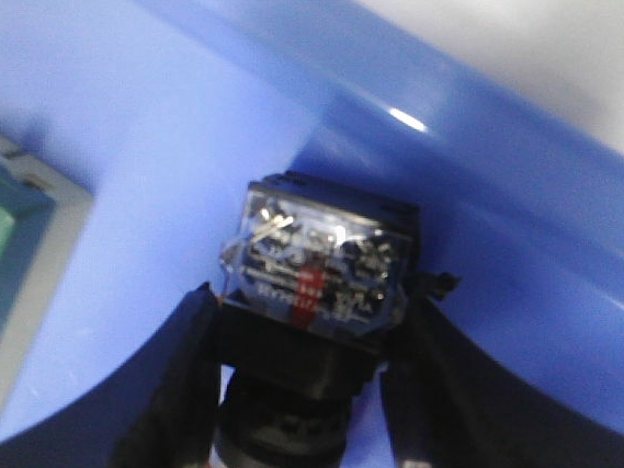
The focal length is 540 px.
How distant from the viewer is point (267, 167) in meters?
0.133

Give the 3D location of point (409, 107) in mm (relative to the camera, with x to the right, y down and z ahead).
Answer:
(18, -23, 99)

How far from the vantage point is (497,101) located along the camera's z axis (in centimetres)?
9.5

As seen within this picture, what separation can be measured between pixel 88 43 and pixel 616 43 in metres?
0.125

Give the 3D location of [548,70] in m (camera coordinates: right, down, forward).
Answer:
(0.052, -0.036, 0.119)

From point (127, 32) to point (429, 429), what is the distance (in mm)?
113

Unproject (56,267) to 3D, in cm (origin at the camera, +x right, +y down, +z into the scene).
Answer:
(-7.1, 0.9, 15.0)

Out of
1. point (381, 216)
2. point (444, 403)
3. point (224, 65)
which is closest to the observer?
point (444, 403)

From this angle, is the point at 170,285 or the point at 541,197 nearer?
the point at 541,197

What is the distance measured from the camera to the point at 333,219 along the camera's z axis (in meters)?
0.105

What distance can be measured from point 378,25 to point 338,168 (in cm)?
3.9

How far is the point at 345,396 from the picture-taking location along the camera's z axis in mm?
109

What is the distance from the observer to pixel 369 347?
107mm

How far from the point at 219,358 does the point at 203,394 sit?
0.45 inches

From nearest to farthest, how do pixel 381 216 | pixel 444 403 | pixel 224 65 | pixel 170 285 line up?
1. pixel 444 403
2. pixel 381 216
3. pixel 224 65
4. pixel 170 285

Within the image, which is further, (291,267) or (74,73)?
(74,73)

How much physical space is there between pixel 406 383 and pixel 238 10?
0.079 meters

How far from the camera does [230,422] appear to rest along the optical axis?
11.3 cm

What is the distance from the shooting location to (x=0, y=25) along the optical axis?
141mm

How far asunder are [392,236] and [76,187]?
0.090 m

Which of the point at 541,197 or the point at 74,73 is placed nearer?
the point at 541,197

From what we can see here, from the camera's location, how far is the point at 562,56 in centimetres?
11.8

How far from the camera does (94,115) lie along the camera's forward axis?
141 mm
